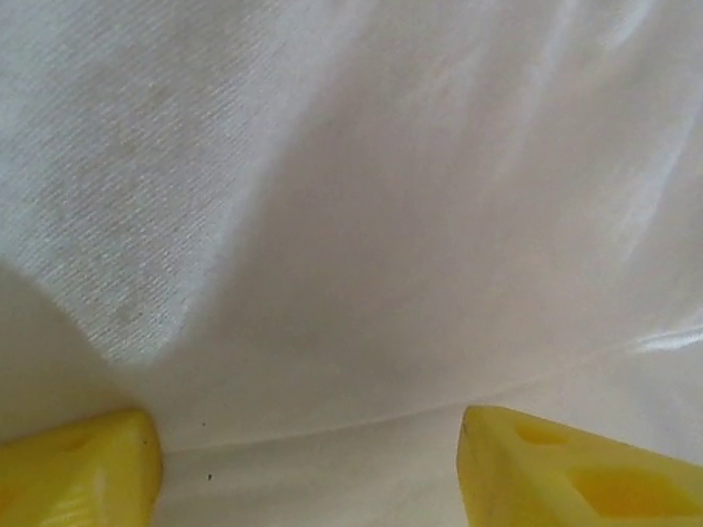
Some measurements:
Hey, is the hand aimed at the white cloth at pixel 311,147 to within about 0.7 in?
no
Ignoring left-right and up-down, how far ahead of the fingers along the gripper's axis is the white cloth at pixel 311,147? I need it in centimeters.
1 cm
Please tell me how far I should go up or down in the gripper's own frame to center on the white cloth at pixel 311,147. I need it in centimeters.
up: 4 cm
